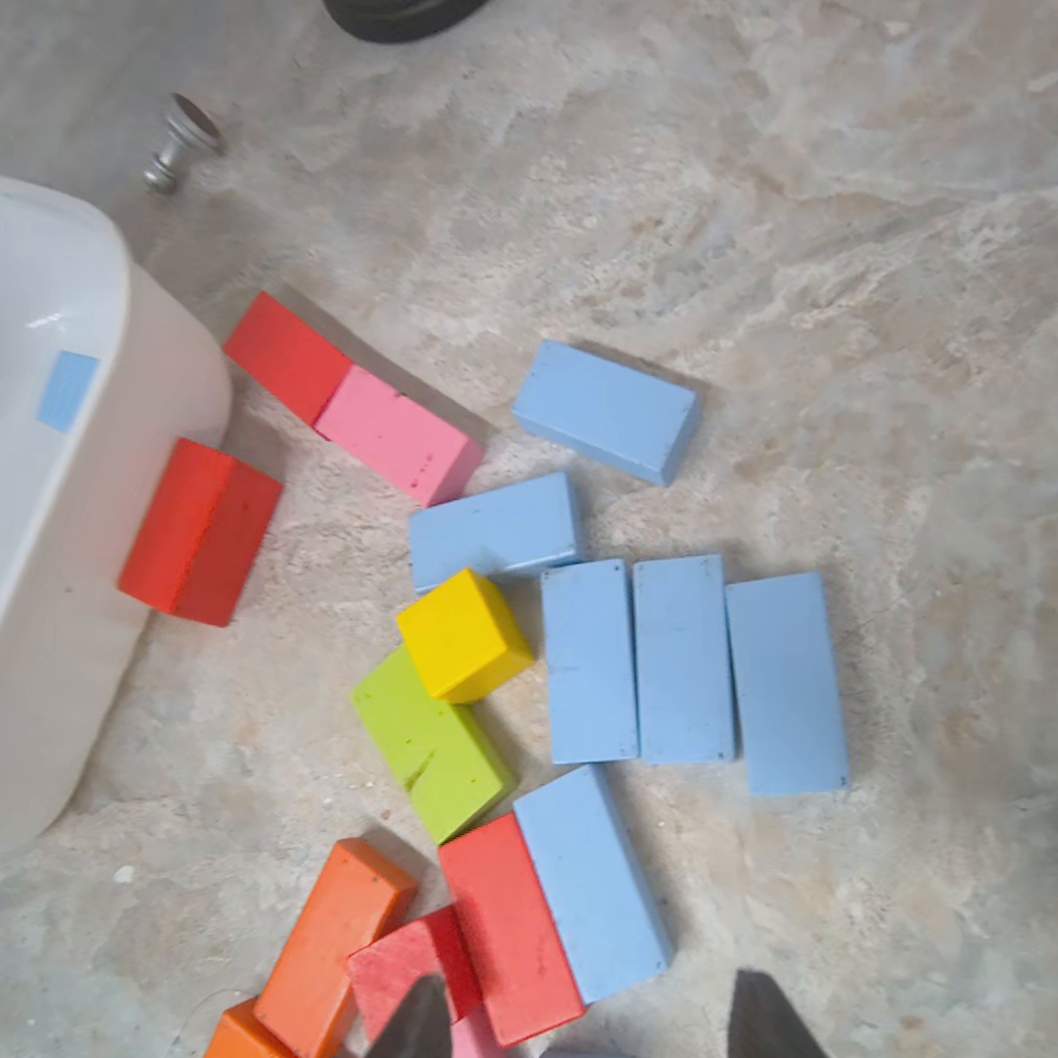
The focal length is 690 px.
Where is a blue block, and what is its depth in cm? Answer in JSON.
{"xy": [594, 406], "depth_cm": 24.1}
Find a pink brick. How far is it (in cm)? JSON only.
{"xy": [377, 424], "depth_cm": 26.4}
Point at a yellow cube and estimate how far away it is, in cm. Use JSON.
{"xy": [458, 628], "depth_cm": 22.3}
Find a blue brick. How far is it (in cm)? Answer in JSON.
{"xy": [507, 530], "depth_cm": 24.1}
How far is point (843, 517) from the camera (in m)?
0.226
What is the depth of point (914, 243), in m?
0.236
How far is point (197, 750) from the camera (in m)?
0.277
